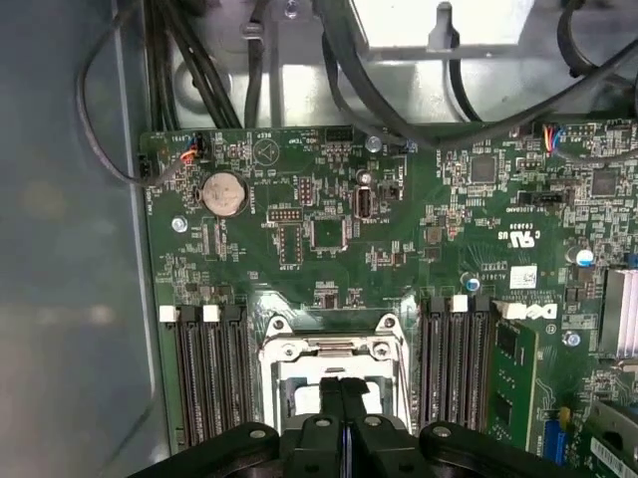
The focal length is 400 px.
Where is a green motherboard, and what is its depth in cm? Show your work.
Position in the image: (329, 229)
Edge pixels: (156, 300), (603, 300)
Size in the image = 603 − 156 = 447 px
Physical size ≈ 22.5 cm
Distance from the camera = focal length × physical size ÷ size in the image = 400 × 22.5 ÷ 447 = 20.1 cm
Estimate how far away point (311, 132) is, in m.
0.18
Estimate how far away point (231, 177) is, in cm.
18.3
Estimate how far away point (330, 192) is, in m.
0.19
